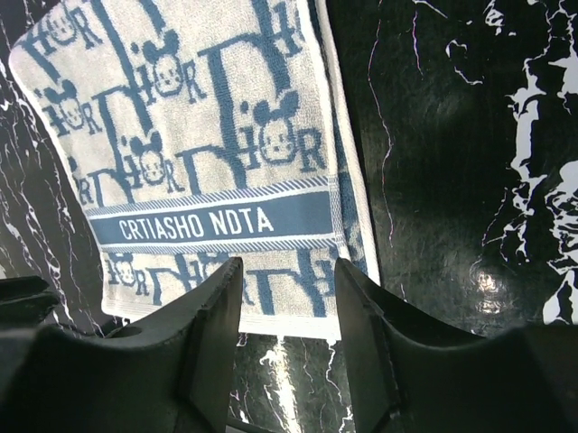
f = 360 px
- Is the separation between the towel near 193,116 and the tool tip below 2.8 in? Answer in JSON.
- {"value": false}
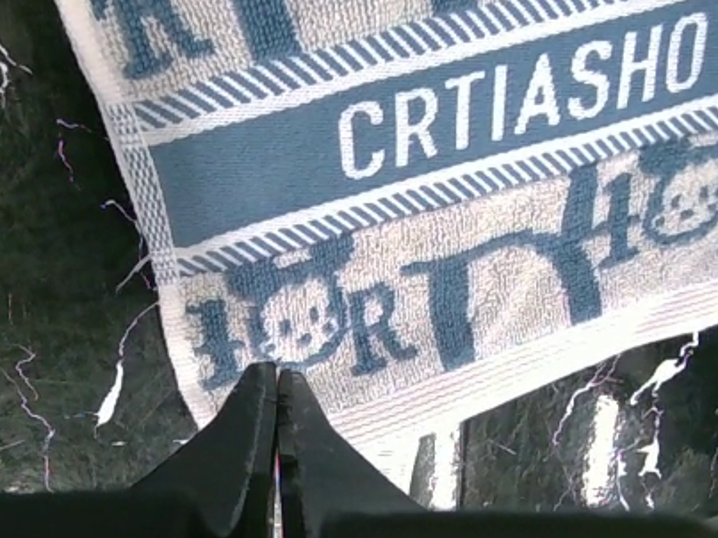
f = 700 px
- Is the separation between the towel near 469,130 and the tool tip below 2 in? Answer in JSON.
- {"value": false}
